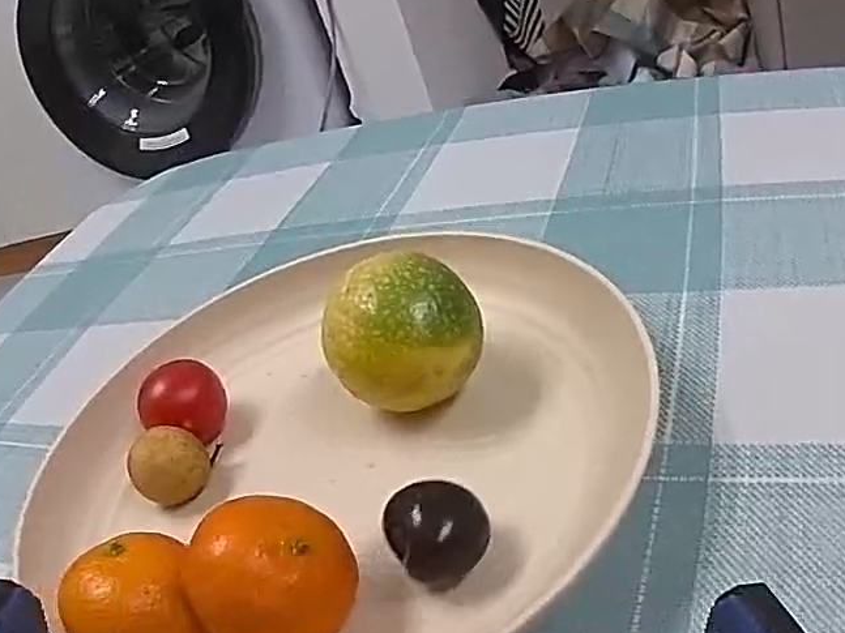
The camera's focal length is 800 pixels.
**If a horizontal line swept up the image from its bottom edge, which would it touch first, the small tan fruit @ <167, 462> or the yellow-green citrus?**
the small tan fruit

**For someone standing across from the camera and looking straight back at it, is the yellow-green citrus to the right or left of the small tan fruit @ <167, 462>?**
left

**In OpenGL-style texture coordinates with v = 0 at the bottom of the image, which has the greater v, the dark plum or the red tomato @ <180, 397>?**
the red tomato

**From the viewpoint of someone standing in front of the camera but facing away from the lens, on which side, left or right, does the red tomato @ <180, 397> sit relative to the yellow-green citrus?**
left

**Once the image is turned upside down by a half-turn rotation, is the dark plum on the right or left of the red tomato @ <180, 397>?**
left

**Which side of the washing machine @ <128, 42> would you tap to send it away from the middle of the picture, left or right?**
right

